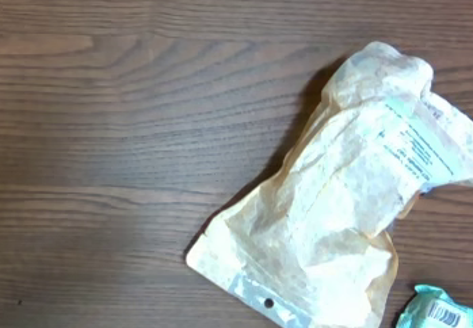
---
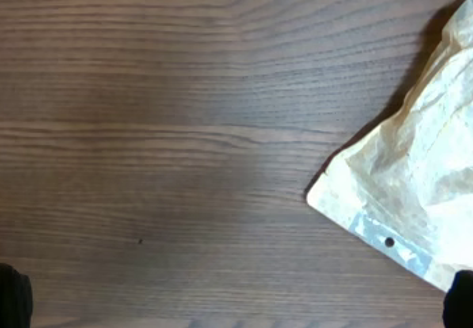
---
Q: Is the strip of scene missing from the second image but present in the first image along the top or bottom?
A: Top.
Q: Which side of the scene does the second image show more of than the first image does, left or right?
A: Left.
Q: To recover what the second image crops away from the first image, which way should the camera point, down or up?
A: Up.
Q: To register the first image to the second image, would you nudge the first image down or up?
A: Up.
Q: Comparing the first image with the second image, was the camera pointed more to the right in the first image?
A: Yes.
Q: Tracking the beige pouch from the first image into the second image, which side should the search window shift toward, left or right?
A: Right.
